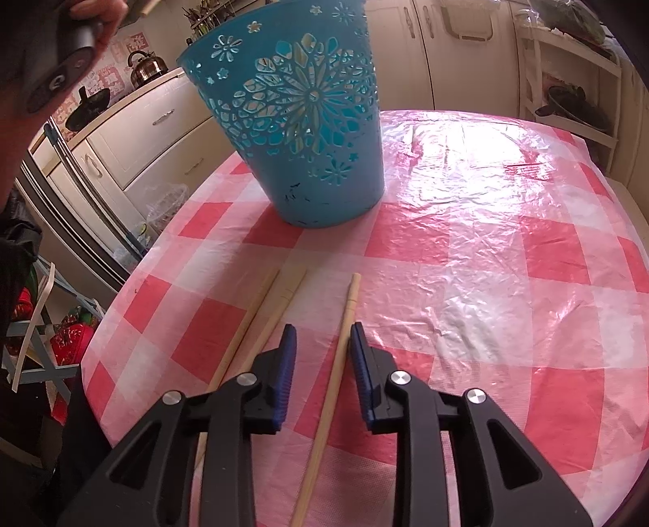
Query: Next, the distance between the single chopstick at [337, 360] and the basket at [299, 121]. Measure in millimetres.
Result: 129 mm.
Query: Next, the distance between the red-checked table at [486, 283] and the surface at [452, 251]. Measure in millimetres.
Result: 31 mm.
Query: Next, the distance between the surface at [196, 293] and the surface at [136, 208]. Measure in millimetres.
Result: 1051 mm.
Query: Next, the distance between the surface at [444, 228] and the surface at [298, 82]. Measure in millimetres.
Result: 128 mm.
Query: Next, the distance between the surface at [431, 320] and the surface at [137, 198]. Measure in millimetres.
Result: 1216 mm.
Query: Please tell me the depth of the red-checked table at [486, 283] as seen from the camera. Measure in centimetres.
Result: 12.1 cm.
